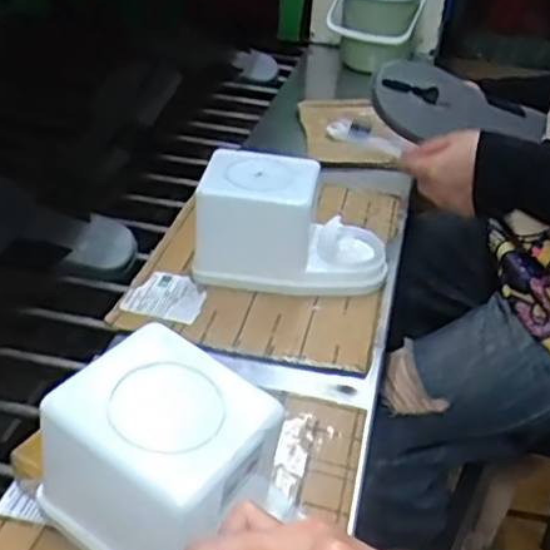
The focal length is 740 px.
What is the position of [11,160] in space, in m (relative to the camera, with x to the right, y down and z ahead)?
(-0.373, -0.162, 1.061)

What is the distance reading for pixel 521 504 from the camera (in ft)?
5.807

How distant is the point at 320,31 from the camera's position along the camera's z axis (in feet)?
4.771

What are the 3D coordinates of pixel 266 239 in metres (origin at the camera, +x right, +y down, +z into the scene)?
(-0.008, -0.033, 0.700)

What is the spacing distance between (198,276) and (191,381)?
1.026ft

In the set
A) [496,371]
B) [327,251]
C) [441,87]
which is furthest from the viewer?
[441,87]

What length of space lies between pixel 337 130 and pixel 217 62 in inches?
15.99

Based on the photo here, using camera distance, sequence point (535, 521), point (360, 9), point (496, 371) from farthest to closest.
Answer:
point (535, 521), point (360, 9), point (496, 371)

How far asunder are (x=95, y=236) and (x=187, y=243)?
0.120 metres

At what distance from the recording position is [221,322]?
0.687m

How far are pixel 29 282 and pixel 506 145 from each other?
0.520m

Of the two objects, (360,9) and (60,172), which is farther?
(360,9)

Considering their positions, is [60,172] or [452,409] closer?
[452,409]

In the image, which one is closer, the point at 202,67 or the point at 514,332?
the point at 514,332

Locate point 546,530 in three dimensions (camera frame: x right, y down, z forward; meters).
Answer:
(0.531, 0.499, 1.422)

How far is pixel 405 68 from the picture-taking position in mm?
894

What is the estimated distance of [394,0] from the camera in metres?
1.247

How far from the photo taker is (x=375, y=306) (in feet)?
2.439

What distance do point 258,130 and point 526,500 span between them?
114.4cm

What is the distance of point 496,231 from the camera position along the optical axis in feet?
3.015

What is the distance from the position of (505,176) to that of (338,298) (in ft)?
0.652

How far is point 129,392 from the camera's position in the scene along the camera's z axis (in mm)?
423

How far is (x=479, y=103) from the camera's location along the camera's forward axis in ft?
3.062
